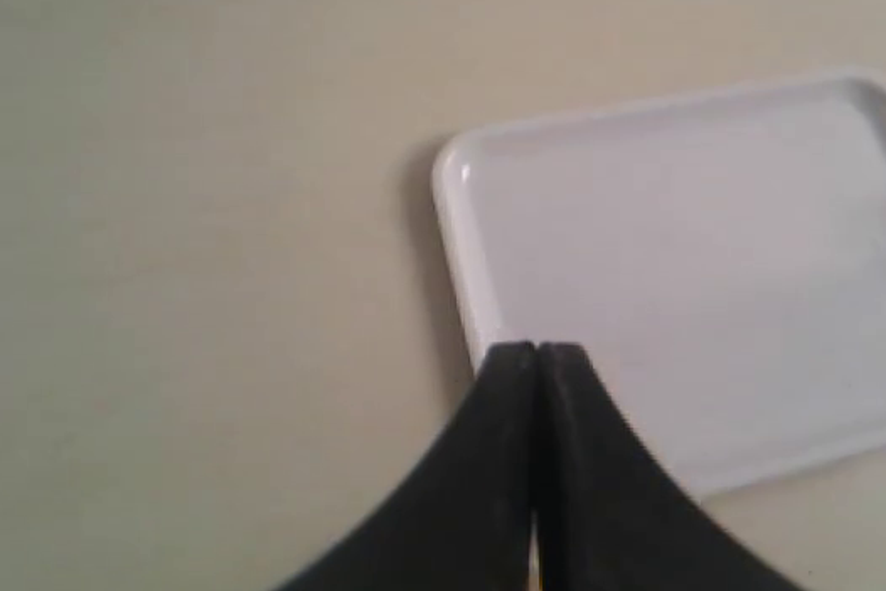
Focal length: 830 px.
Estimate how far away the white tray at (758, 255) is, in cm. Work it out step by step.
True size ≈ 18.8 cm
Edges: (690, 96), (776, 473)
Size in the image = √((776 - 690)² + (473 - 96)²) = 387 px
Depth = focal length × true size / size in the image = 830 × 18.8 / 387 = 40.3 cm
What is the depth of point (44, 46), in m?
0.412
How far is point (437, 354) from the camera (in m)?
0.369
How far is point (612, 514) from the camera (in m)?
0.074
